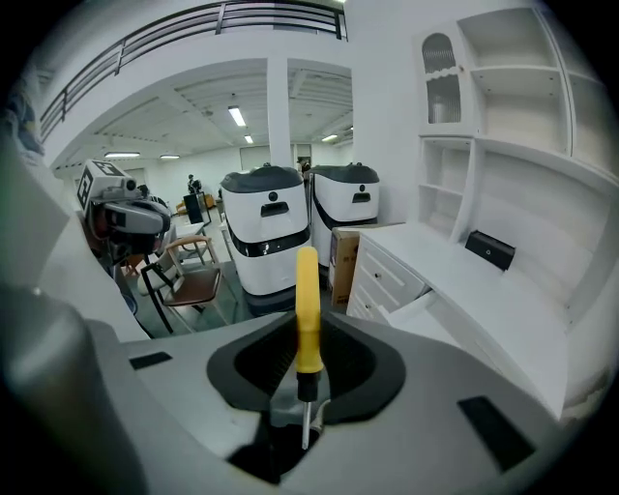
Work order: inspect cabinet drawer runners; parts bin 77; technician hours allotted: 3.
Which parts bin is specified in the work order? Parts bin 77.
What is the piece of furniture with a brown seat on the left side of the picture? It is a chair with a brown seat.
Relative to the screwdriver seen at <307, 309>, how far back does the surface at <342, 216> sit (m)? Answer in a sentence. It's 0.933 m farther away.
What's the depth to the surface at <257, 153> (m)? Tell me briefly. Depth: 4.344 m.
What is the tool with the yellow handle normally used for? Turning screws.
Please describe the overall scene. The photo shows a bright indoor space with white walls, seen through a wide-angle lens from a gripper holding a yellow-handled tool. A white desk with shelves and drawers stands on the right, and two large white machines with dark tops stand near the center. A chair and a robotic device are visible on the left, and a railing runs along an upper level.
